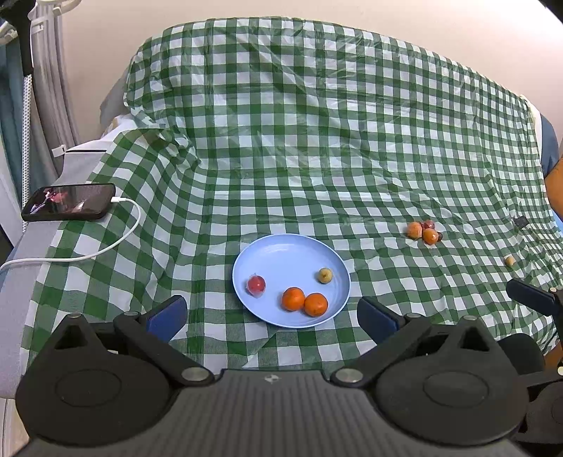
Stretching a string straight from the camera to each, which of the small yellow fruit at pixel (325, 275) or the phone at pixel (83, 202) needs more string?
The small yellow fruit
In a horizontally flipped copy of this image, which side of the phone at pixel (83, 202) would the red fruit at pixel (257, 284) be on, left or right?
Left
